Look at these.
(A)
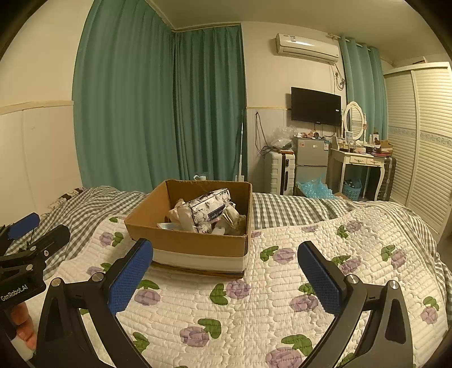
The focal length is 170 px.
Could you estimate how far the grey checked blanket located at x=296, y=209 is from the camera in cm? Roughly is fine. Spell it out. forty-six centimetres
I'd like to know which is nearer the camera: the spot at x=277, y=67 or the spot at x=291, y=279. the spot at x=291, y=279
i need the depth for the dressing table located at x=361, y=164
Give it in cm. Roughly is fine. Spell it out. one hundred fifty-six centimetres
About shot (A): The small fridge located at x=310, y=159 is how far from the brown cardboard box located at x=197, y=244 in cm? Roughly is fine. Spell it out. one hundred seventy-six centimetres
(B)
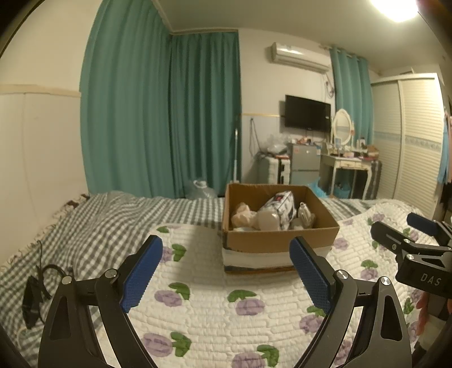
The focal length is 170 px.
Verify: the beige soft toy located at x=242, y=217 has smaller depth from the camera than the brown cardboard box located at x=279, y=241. no
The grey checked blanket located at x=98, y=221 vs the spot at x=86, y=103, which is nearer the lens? the grey checked blanket located at x=98, y=221
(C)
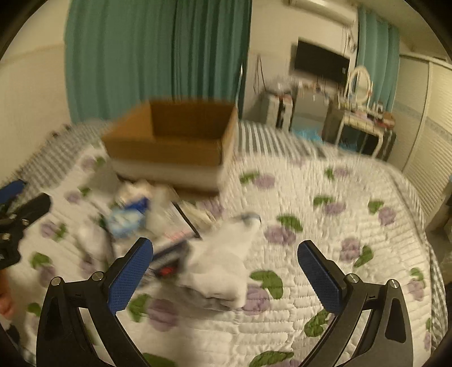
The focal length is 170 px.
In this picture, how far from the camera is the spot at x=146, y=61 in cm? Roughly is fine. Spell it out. one hundred fourteen centimetres
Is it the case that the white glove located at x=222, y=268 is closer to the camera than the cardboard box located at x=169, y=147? yes
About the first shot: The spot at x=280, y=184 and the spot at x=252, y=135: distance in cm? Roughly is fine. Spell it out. seventy centimetres
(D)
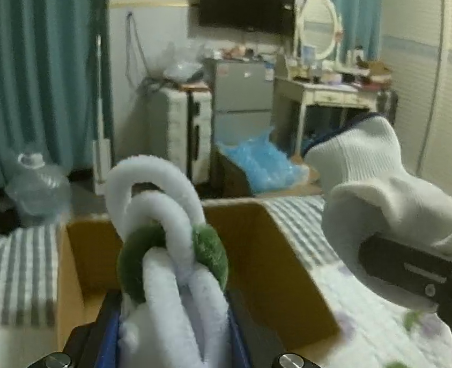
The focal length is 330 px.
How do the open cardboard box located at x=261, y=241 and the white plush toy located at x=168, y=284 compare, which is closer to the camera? the white plush toy
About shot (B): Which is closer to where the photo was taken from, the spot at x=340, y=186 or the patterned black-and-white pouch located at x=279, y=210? the patterned black-and-white pouch located at x=279, y=210
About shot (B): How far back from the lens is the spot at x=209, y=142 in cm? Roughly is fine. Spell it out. two hundred thirteen centimetres
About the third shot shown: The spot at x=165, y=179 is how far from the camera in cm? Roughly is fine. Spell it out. twenty-eight centimetres
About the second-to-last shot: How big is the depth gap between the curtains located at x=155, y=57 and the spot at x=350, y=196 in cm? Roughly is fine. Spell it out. ninety-seven centimetres
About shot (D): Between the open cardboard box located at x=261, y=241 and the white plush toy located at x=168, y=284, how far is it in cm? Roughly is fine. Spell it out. twenty-six centimetres
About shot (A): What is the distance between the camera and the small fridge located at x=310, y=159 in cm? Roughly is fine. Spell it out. one hundred sixty-seven centimetres
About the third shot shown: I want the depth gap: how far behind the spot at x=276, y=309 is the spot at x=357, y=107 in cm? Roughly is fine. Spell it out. one hundred thirty-three centimetres
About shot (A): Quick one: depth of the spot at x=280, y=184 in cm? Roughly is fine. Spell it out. one hundred seventy-seven centimetres
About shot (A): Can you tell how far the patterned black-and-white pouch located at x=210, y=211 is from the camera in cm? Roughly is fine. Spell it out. thirty-four centimetres
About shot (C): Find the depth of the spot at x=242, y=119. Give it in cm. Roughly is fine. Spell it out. two hundred five centimetres
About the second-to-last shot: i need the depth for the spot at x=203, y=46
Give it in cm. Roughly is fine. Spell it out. one hundred fifty-three centimetres
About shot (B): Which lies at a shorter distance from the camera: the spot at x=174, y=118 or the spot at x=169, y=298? the spot at x=169, y=298
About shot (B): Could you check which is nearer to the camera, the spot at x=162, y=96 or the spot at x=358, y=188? the spot at x=162, y=96
